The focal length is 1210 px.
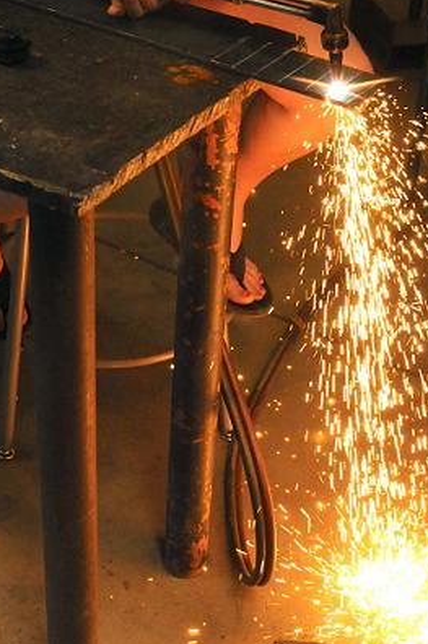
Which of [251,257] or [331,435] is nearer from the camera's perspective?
[331,435]

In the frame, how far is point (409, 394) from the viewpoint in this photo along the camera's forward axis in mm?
2243

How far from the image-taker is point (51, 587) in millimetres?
1540

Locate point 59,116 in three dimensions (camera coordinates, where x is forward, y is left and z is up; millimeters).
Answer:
(1355, 174, 231)

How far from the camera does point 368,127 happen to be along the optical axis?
313 centimetres

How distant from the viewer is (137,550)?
190 cm

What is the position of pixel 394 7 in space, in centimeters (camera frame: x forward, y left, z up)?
(361, -55, 96)

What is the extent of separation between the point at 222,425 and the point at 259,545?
1.12 feet

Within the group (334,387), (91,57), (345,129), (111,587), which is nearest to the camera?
(91,57)

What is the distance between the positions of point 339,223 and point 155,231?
43 cm

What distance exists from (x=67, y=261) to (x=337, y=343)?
114 centimetres

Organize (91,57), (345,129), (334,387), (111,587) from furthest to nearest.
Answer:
(345,129) > (334,387) > (111,587) > (91,57)

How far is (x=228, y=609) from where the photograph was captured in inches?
71.2

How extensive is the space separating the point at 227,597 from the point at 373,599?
216mm

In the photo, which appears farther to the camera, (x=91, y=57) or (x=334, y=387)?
(x=334, y=387)

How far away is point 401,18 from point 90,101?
2.32 meters

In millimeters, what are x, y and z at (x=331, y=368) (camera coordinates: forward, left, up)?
(2275, -218, -85)

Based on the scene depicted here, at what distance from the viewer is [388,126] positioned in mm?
3135

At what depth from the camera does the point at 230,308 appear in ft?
7.66

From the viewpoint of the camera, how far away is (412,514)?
6.51 ft

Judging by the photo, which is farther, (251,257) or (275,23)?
(251,257)

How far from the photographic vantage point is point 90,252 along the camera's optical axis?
128 cm

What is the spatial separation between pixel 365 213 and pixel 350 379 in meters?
0.69
